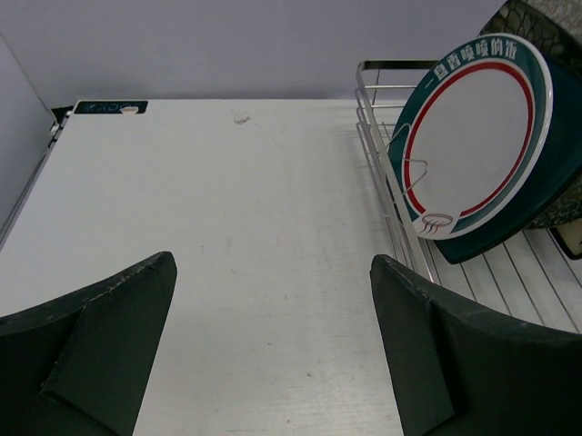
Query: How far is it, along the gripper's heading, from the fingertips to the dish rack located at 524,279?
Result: 12.4 cm
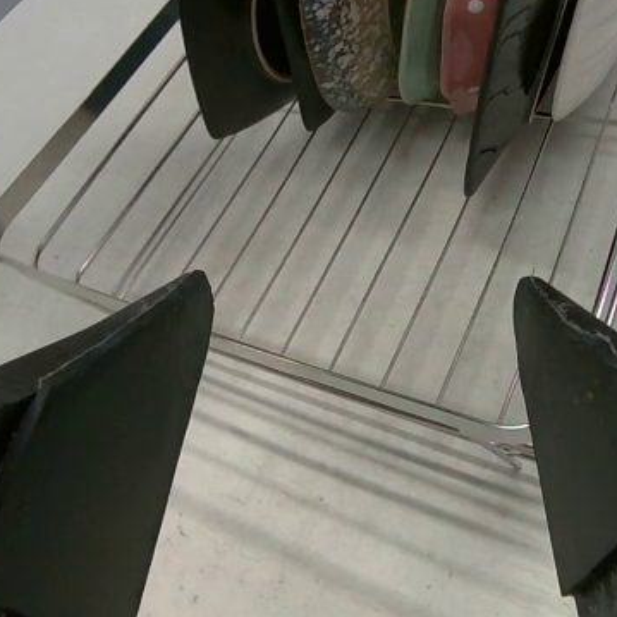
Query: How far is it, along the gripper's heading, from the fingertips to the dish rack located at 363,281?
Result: 13.9 cm
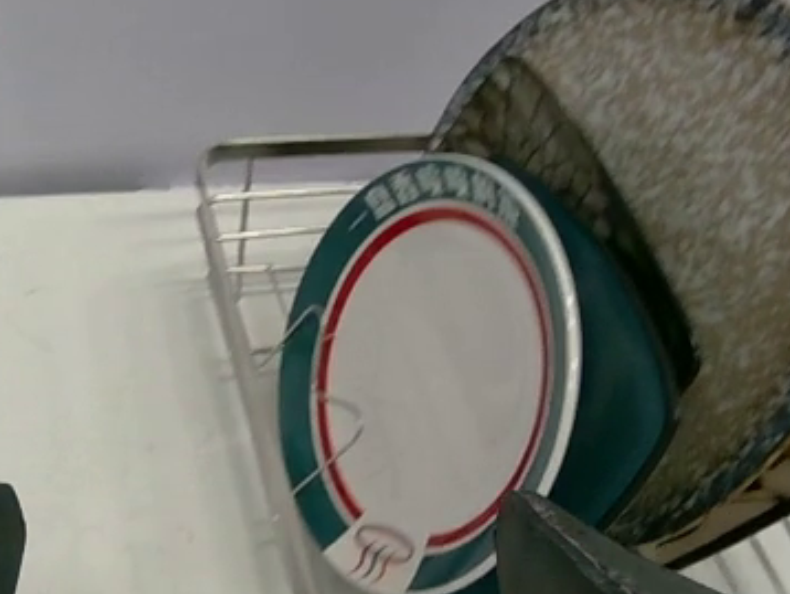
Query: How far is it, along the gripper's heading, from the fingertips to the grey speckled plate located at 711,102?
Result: 25.8 cm
